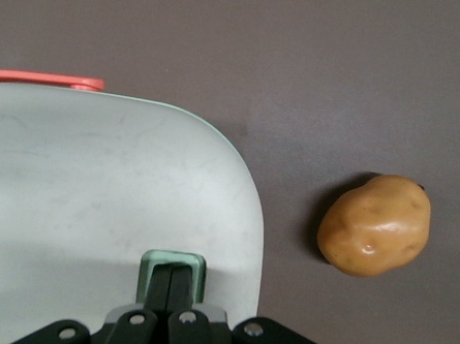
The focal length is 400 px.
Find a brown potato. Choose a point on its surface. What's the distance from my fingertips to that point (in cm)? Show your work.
Where the fingertips would meet: at (177, 281), depth ≈ 15.5 cm
Brown potato: at (373, 231), depth ≈ 29.0 cm
Forward = object depth − fingertip depth = 29.0 − 15.5 = 13.5 cm
Right of the fingertips ≈ 13.5 cm
Down from the fingertips ≈ 1.1 cm
Distance = √(forward² + right² + down²) = √(13.5² + 13.5² + 1.1²) = 19.1 cm
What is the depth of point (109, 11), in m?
0.340
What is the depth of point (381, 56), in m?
0.344
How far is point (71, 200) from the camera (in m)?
0.157
